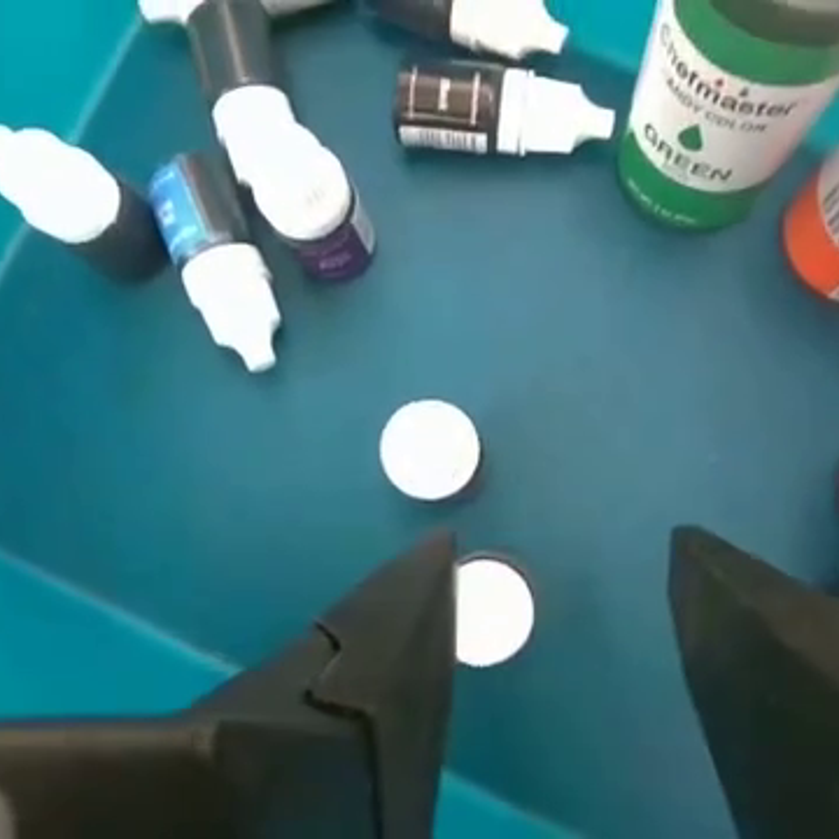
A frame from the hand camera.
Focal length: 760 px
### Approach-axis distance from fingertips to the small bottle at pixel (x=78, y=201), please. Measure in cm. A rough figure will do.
5 cm

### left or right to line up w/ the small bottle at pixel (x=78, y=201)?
left

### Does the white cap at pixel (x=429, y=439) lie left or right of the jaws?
left

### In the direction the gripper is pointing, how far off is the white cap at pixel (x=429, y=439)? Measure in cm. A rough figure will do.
2 cm

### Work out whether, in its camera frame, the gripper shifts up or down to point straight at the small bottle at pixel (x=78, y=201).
up

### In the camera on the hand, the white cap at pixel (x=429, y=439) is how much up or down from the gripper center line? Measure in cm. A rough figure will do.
up by 1 cm

